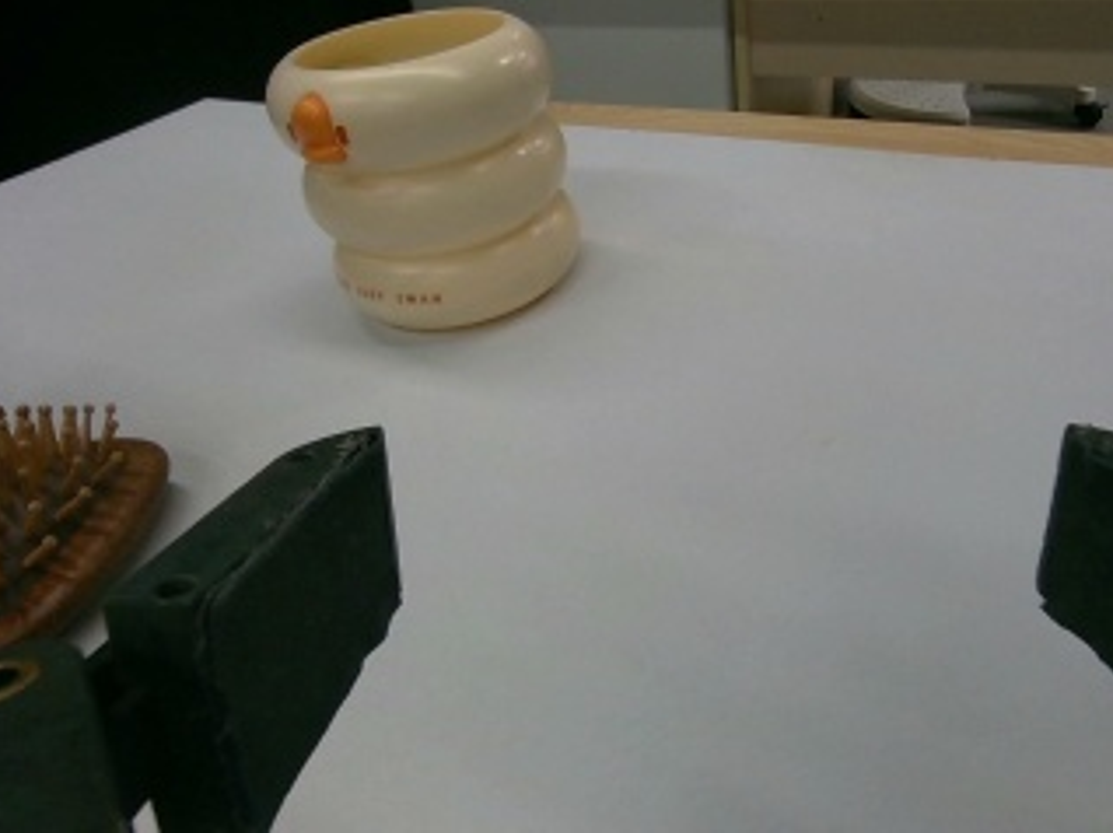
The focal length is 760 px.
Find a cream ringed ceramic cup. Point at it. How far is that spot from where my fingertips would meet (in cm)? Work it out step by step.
Where the fingertips would meet: at (712, 456), depth: about 11.2 cm
Cream ringed ceramic cup: at (428, 159), depth: about 25.6 cm
Ahead = object depth - fingertip depth = 25.6 - 11.2 = 14.4 cm
Right of the fingertips: about -8.4 cm
Down from the fingertips: about -9.2 cm
Distance = sqrt(ahead^2 + right^2 + down^2) = sqrt(14.4^2 + (-8.4)^2 + (-9.2)^2) = 19.0 cm
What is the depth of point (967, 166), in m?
0.365
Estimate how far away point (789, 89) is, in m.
1.626
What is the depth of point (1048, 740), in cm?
15.3
